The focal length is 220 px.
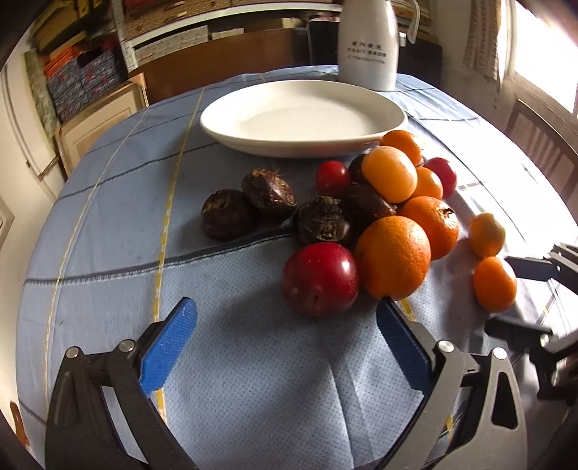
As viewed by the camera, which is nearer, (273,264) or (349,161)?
(273,264)

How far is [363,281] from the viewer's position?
0.110 m

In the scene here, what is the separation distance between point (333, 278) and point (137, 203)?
21.6 cm

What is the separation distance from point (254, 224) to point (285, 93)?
28.5 centimetres

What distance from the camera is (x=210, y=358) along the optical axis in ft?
0.359

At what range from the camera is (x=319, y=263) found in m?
0.103

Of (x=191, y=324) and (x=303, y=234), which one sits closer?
(x=191, y=324)

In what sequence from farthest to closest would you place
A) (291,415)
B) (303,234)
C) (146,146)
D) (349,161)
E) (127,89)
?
(127,89)
(146,146)
(349,161)
(303,234)
(291,415)

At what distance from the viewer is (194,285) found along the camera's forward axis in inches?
5.50

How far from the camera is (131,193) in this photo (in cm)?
21.3

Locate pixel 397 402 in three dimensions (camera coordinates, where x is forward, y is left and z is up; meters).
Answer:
(0.084, -0.060, -0.089)

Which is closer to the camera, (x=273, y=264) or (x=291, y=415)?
(x=291, y=415)

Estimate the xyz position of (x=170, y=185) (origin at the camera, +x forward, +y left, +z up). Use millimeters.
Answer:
(211, 124, 56)

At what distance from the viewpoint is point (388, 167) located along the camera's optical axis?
12.5 centimetres

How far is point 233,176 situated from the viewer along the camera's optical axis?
20.7cm

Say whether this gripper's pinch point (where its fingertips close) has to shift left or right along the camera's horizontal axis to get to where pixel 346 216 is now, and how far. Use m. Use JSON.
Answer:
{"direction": "right", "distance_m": 0.038}

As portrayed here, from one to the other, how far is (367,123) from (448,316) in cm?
24.6

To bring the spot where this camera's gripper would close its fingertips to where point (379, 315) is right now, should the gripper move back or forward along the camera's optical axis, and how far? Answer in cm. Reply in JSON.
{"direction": "back", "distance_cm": 2.5}

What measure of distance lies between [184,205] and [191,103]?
35.9 centimetres

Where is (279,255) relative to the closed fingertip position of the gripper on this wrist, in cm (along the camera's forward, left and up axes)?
(1.9, 0.4, 2.3)

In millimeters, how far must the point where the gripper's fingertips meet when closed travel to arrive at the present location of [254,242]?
47

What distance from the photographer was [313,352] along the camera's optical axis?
0.109 m

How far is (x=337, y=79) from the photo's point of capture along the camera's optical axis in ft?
1.402

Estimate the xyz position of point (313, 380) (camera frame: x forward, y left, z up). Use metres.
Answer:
(0.099, -0.015, -0.075)

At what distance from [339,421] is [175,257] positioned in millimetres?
155

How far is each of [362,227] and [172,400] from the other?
160mm

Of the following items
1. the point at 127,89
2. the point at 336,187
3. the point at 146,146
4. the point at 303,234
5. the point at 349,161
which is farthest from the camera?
the point at 127,89
